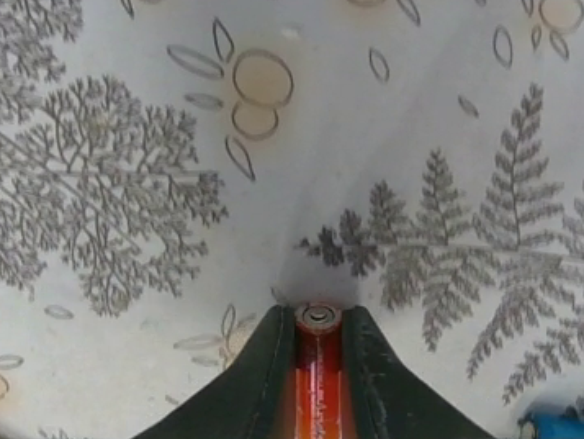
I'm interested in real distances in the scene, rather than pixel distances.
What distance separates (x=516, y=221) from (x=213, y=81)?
65 mm

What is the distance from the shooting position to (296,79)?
12.5 centimetres

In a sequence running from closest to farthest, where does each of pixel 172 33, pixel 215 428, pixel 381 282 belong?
pixel 215 428 → pixel 172 33 → pixel 381 282

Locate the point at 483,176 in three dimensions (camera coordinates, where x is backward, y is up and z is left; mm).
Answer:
(-135, 8, -37)

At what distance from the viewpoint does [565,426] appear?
0.534 feet

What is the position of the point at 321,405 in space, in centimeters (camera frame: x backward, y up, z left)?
(-14.7, -3.9, -0.6)

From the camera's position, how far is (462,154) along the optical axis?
132 millimetres

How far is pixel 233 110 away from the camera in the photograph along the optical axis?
128 mm

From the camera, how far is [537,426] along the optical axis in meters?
0.165

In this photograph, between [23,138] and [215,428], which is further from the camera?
[23,138]

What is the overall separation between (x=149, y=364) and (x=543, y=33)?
0.347 feet

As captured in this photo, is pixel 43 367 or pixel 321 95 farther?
pixel 43 367

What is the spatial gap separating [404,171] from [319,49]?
1.12 inches

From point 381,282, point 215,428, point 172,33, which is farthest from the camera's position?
point 381,282

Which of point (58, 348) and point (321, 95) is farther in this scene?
point (58, 348)

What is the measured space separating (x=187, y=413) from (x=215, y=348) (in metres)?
0.067

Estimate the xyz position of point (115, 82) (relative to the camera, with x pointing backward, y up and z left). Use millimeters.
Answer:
(-126, 24, 31)

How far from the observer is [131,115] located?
129 millimetres

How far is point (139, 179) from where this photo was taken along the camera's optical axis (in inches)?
5.32

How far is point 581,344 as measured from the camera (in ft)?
0.510

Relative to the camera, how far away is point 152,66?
0.124 m

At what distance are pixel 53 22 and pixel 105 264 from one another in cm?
4.9
